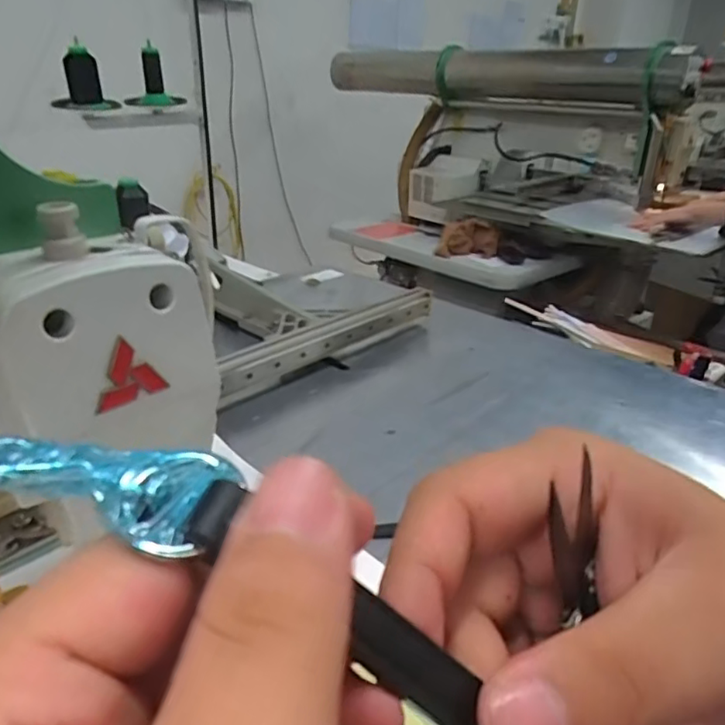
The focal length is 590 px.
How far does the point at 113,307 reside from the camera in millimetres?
279

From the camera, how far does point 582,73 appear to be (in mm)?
1451

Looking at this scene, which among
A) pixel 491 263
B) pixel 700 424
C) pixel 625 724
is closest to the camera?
pixel 625 724

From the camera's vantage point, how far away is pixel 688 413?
0.67 meters

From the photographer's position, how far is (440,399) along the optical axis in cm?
68.8

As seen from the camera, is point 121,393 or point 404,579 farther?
point 121,393

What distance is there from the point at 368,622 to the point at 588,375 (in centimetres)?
68.4

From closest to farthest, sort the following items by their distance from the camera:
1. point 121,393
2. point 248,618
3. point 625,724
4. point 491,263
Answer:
point 248,618, point 625,724, point 121,393, point 491,263

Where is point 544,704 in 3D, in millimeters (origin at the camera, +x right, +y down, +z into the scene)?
(36, 68, 117)

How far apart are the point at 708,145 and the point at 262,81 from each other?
1.84 metres

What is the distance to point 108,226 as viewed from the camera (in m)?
0.32

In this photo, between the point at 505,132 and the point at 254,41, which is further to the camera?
the point at 254,41

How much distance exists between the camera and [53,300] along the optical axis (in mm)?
260

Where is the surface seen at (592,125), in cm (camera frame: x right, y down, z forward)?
(60.5, -62.3, 155.0)

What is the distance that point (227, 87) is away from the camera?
2.09m

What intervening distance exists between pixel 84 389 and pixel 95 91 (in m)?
0.89

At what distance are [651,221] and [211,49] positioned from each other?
1.58 m

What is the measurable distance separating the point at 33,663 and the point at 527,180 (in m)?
1.92

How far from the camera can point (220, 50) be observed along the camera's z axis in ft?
6.74

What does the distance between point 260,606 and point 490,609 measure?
0.08 metres

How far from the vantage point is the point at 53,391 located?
27.3 cm

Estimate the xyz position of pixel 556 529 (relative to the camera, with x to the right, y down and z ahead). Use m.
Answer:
(0.049, 0.042, 0.147)

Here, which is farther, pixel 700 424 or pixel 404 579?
pixel 700 424
